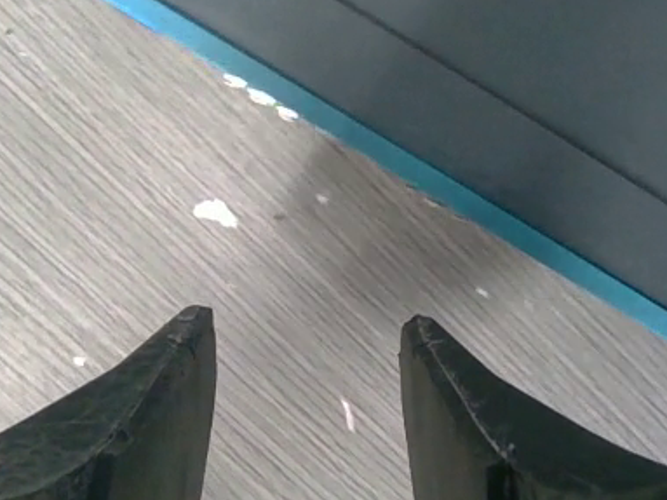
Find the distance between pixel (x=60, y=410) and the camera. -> I'd estimate 9.3 centimetres.
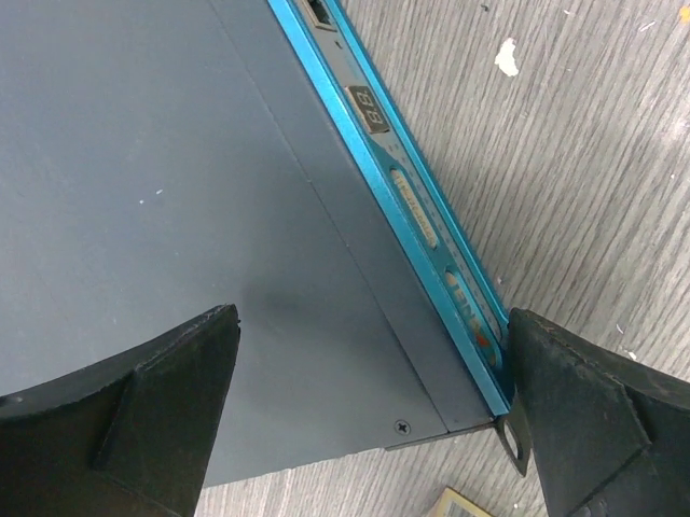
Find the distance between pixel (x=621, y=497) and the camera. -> I'd estimate 7.8 centimetres.
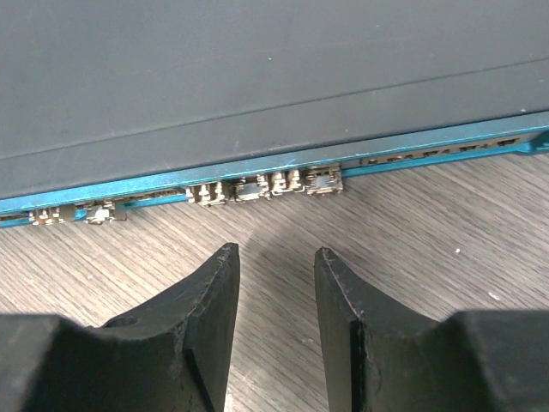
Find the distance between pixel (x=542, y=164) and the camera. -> I'd estimate 14.5 centimetres.
